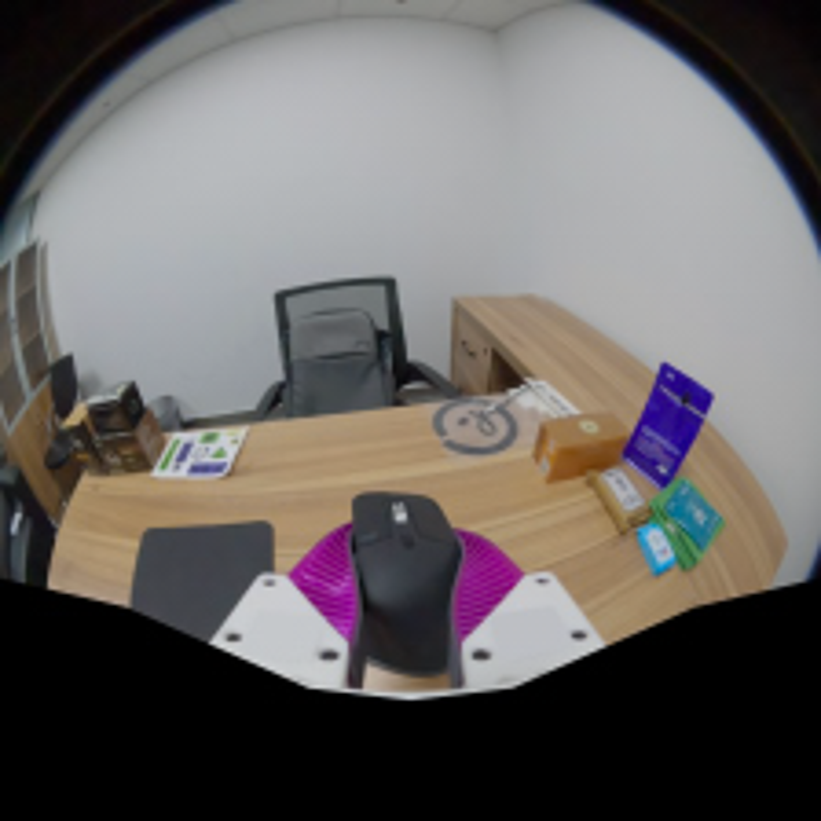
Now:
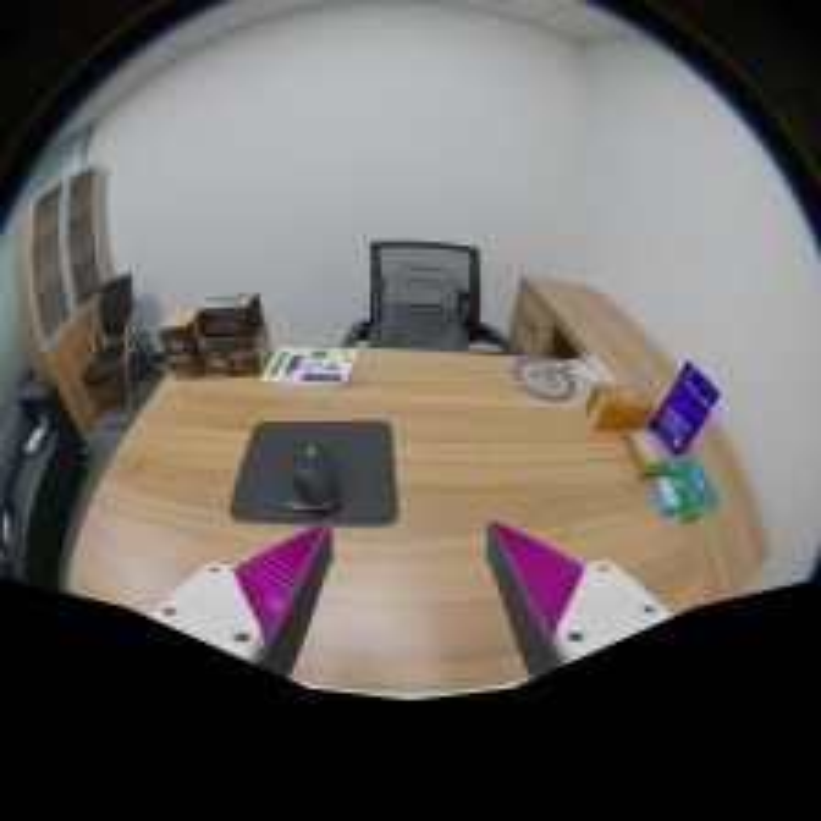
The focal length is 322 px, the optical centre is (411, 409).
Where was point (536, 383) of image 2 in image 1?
[465, 433]
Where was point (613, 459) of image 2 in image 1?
[579, 519]
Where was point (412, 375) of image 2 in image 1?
[304, 452]
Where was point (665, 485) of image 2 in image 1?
[654, 536]
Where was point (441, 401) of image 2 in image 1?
[336, 483]
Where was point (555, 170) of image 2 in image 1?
[476, 176]
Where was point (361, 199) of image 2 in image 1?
[273, 246]
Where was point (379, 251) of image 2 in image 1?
[284, 300]
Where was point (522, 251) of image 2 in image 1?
[453, 272]
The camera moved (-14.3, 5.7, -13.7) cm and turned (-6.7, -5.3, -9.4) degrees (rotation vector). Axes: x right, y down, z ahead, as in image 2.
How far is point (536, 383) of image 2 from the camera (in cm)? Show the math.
Same point in image 1: (465, 433)
Lens distortion: too large to triangulate
Estimated depth: about 70.5 cm
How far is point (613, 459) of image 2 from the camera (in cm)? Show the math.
Same point in image 1: (579, 519)
Lens distortion: too large to triangulate
Estimated depth: about 53.9 cm
